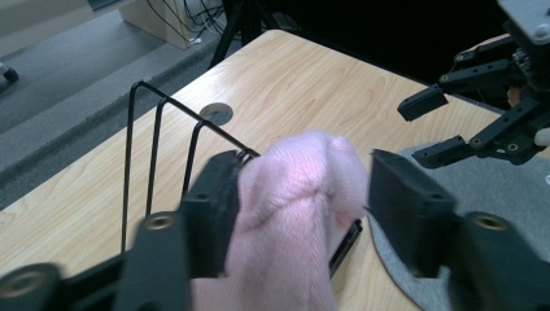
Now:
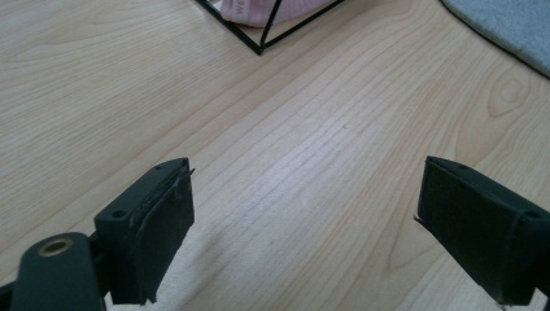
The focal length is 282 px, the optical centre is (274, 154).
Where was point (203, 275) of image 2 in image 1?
out of view
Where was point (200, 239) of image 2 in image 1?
out of view
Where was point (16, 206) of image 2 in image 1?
out of view
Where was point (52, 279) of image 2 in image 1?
on the gripper
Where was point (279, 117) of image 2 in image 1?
out of view
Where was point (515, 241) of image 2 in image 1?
on the gripper
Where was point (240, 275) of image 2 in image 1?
out of view
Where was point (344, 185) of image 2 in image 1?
out of view
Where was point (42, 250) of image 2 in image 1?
on the gripper
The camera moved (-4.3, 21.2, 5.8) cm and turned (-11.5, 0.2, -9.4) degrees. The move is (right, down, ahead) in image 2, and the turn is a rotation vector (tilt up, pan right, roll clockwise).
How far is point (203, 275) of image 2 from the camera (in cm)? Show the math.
Same point in image 1: out of view, so can't triangulate
Depth by eye: about 12.5 cm
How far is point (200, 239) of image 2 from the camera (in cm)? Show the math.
Same point in image 1: out of view, so can't triangulate
Depth by eye: about 13.2 cm
